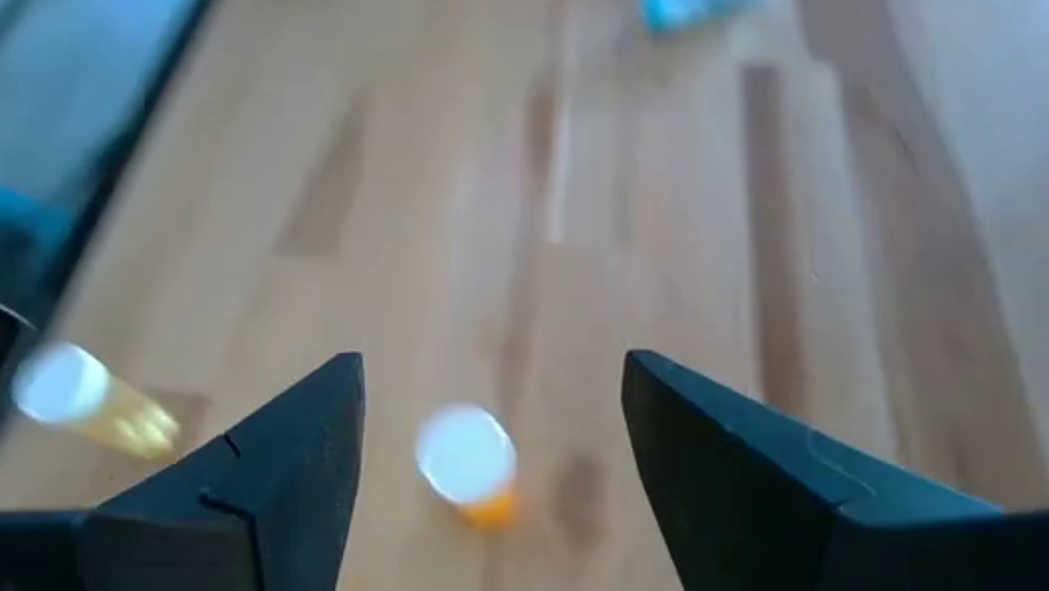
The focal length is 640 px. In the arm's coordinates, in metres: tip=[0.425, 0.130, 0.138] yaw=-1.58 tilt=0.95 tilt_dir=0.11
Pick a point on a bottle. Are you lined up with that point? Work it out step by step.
Bottle: at (466, 459)
Spot straight below the gripper: (540, 536)
Gap right in the image ≈ -0.017 m
Gap up in the image ≈ 0.011 m
Image right, in the arm's axes = (cos(yaw), sin(yaw)) = (cos(-1.58), sin(-1.58)) = (-0.009, -1.000)
Image up, in the arm's axes = (-sin(yaw), cos(yaw)) = (1.000, -0.009)
Move = gap right × image right + gap up × image up = -0.017 × (-0.009, -1.000) + 0.011 × (1.000, -0.009) = (0.011, 0.017) m
New position = tip + move = (0.425, 0.130) + (0.011, 0.017) = (0.436, 0.147) m
Distance to move = √(0.011² + 0.017²) = 0.02025 m
Lined up (within 0.02 m)? 0.02025 ≥ 0.02, so no
